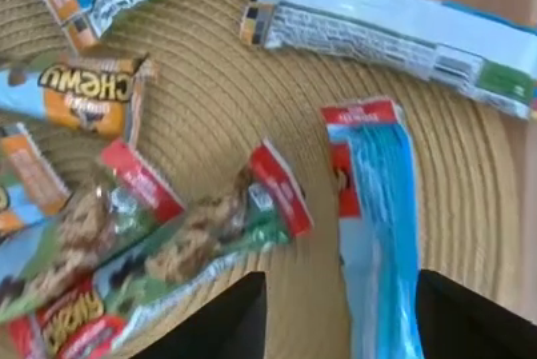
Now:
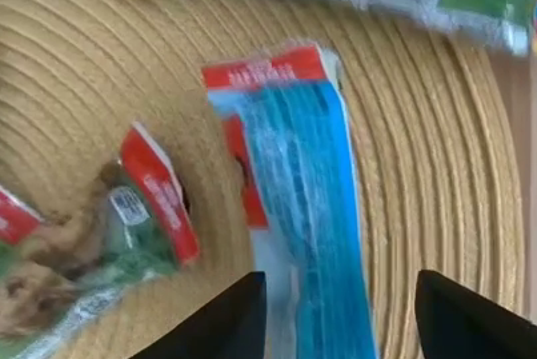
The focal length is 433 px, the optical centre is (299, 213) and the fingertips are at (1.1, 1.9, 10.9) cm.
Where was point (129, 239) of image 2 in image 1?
[262, 218]
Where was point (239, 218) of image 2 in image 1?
[328, 210]
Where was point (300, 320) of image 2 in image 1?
[381, 279]
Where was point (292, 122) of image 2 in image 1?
[381, 149]
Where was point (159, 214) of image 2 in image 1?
[277, 203]
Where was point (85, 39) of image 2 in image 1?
[227, 80]
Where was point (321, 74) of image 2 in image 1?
[395, 119]
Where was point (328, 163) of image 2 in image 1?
[401, 177]
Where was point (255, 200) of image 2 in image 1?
[352, 197]
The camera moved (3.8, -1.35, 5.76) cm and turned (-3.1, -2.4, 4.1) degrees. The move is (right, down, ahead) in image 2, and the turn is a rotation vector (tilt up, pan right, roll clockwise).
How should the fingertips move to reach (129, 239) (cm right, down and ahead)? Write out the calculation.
In image 1: (262, 218)
Lens distortion: small
Corrected for the turn = (262, 218) rotated by (3.1, 2.4, -4.1) degrees = (280, 197)
Disparity in x = 280 - 129 = 151 px
Pixels from centre = 280 - 299 = -19 px
Depth = (focal length * move right - pixels from centre * move ahead) / disparity = (433 * 3.8 - (-19) * 5.76) / 151 = (1645.4 - (-109.44)) / 151 = 1754.84 / 151 = 11.6 cm
Right of the camera = (x - centre x) * depth / focal length = (129 - 299) * 11.6 / 433 = -4.6 cm
Down from the camera = (y - centre y) * depth / focal length = (239 - 213) * 11.6 / 433 = 0.7 cm
Offset = (right, down, depth) - fingertips = (-4.6, 0.7, 11.6) - (1.1, 1.9, 10.9) = (-5.7, -1.2, 0.7) cm
Would closing now pinch that exact spot? no
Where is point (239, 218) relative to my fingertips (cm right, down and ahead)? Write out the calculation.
In image 1: (328, 210)
Lens distortion: small
Corrected for the turn = (328, 210) rotated by (3.1, 2.4, -4.1) degrees = (345, 184)
Disparity in x = 345 - 239 = 106 px
Pixels from centre = 345 - 299 = 46 px
Depth = (focal length * move right - pixels from centre * move ahead) / disparity = (433 * 3.8 - 46 * 5.76) / 106 = (1645.4 - 264.96) / 106 = 1380.44 / 106 = 13.0 cm
Right of the camera = (x - centre x) * depth / focal length = (239 - 299) * 13.0 / 433 = -1.8 cm
Down from the camera = (y - centre y) * depth / focal length = (218 - 213) * 13.0 / 433 = 0.2 cm
Offset = (right, down, depth) - fingertips = (-1.8, 0.2, 13.0) - (1.1, 1.9, 10.9) = (-2.9, -1.7, 2.1) cm
Would closing now pinch that exact spot? no
